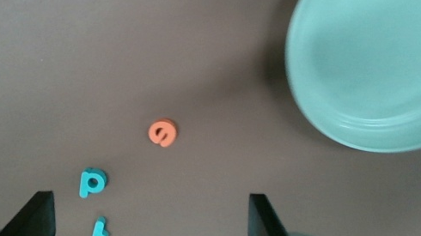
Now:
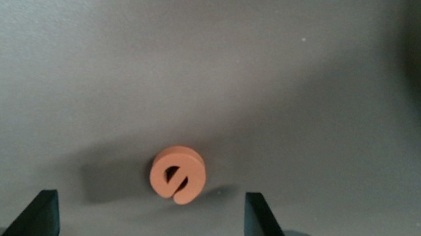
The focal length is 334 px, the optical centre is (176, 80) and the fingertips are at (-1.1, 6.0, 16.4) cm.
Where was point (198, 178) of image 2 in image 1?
[172, 134]
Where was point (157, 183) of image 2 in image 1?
[152, 136]
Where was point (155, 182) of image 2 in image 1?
[150, 135]
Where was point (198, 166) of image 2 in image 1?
[171, 127]
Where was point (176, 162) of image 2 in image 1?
[161, 126]
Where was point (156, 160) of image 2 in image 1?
[151, 124]
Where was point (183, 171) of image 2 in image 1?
[164, 130]
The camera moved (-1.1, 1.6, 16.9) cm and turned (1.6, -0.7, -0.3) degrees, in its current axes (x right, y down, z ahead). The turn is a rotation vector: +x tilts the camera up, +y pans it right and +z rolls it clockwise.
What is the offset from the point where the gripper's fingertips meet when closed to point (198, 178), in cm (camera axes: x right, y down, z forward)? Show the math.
Same point in image 1: (172, 134)
Lens distortion: small
Corrected for the turn = (172, 134) rotated by (-1.6, 0.7, 0.3) degrees = (176, 144)
Disparity in y = 144 - 178 = -34 px
Pixels from centre = 144 - 80 = 64 px
Depth = (focal length · move down - pixels from centre · move ahead) / disparity = (334 · 1.6 - 64 · 16.9) / (-34) = (534.4 - 1081.6) / (-34) = -547.2 / (-34) = 16.1 cm
Right of the camera = (x - centre x) · depth / focal length = (198 - 176) · 16.1 / 334 = 1.1 cm
Down from the camera = (y - centre y) · depth / focal length = (178 - 80) · 16.1 / 334 = 4.7 cm
Offset = (right, down, depth) - fingertips = (1.1, 4.7, 16.1) - (-1.1, 6.0, 16.4) = (2.2, -1.3, -0.3) cm
If I closed now, would that point be between the fingertips? maybe
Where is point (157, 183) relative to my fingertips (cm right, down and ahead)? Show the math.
Same point in image 1: (152, 136)
Lens distortion: small
Corrected for the turn = (152, 136) rotated by (-1.6, 0.7, 0.3) degrees = (156, 145)
Disparity in y = 145 - 183 = -38 px
Pixels from centre = 145 - 80 = 65 px
Depth = (focal length · move down - pixels from centre · move ahead) / disparity = (334 · 1.6 - 65 · 16.9) / (-38) = (534.4 - 1098.5) / (-38) = -564.1 / (-38) = 14.8 cm
Right of the camera = (x - centre x) · depth / focal length = (157 - 176) · 14.8 / 334 = -0.8 cm
Down from the camera = (y - centre y) · depth / focal length = (183 - 80) · 14.8 / 334 = 4.6 cm
Offset = (right, down, depth) - fingertips = (-0.8, 4.6, 14.8) - (-1.1, 6.0, 16.4) = (0.3, -1.4, -1.6) cm
If I closed now, would that point be between the fingertips? maybe
